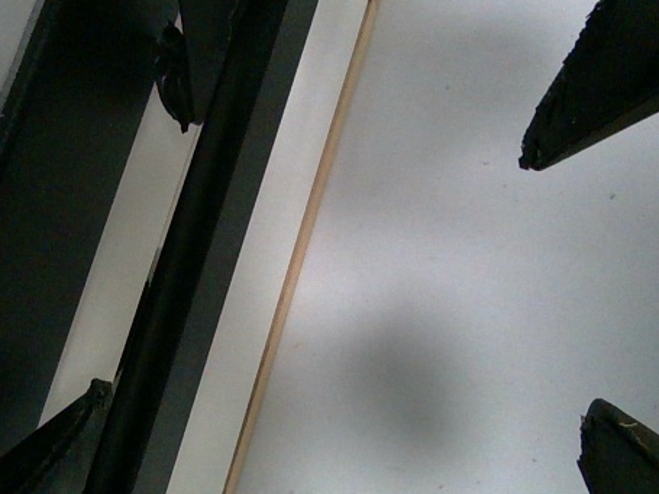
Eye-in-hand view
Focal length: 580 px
The depth offset of pixel <535, 252> relative to pixel <187, 257> is 14 cm.
The depth offset of pixel <358, 16> relative to pixel <216, 290> is 17 cm.
From the lens, pixel <565, 393> is about 22 cm away.
The camera's distance to pixel <348, 428> comes out to 23 cm.
Along the camera's viewing axis, pixel <468, 455> is 22 cm out.
The distance separating pixel <358, 16> and pixel <468, 455> is roughly 19 cm.
Pixel <535, 252> and pixel <216, 290> are 17 cm apart.
